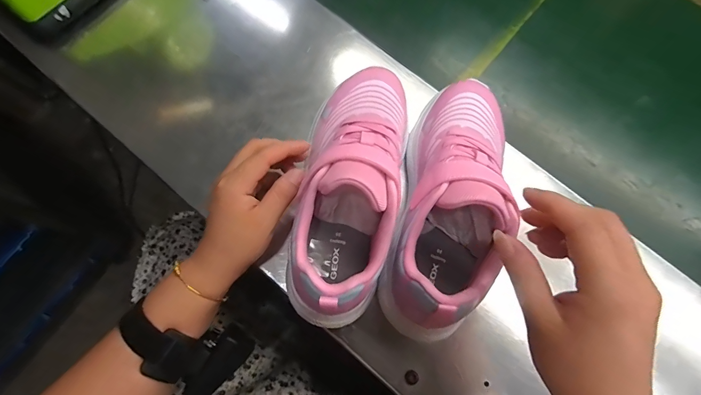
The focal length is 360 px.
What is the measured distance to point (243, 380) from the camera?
405 mm

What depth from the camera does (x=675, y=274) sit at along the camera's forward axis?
0.354 meters

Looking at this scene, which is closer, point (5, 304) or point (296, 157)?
point (296, 157)

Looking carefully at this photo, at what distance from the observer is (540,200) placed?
20.7 cm

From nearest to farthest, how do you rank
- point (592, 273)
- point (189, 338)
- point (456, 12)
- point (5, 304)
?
point (592, 273)
point (189, 338)
point (5, 304)
point (456, 12)

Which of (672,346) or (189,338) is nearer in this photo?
(189,338)

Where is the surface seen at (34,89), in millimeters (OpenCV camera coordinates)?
(-920, -313, 1044)

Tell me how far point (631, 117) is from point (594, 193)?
12.7 cm

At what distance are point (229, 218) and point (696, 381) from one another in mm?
436

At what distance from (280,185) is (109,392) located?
19.0 centimetres

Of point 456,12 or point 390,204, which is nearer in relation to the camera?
point 390,204

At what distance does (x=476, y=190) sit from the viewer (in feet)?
0.834

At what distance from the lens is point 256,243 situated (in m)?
0.284

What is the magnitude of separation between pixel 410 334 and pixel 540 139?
0.890 feet

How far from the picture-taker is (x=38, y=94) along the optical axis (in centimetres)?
106.1

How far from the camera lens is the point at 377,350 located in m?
0.326

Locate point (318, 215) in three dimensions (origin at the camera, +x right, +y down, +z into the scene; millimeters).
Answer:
(-27, 15, 307)

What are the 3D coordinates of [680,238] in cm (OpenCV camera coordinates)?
(35.6, 4.4, 38.6)

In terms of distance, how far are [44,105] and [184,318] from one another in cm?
120.1

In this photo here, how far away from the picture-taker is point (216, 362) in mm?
307

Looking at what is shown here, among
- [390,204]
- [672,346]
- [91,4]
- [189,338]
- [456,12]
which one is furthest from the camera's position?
[456,12]

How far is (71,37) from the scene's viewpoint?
0.396 m

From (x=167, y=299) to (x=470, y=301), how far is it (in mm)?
224
